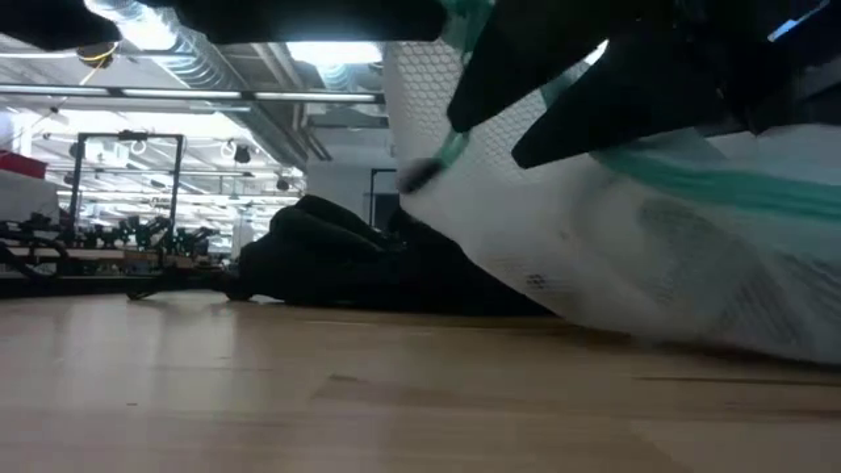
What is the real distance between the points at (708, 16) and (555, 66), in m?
0.070
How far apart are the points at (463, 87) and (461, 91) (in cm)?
0.1
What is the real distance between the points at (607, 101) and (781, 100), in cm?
6.2
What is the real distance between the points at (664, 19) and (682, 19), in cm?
1.1
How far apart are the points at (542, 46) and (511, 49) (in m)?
0.014
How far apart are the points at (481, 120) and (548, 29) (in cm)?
4.1
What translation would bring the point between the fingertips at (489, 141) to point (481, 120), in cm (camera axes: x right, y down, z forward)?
-0.7, -0.3, -2.3
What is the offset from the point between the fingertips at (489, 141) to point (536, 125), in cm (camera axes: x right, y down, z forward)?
2.2, -0.9, 0.8
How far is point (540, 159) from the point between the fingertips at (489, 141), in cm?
2.5
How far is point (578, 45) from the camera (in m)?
0.123
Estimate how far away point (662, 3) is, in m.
0.170
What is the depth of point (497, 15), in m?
0.143
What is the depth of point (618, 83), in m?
0.170
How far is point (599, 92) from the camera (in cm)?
17.4
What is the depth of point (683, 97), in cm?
15.3
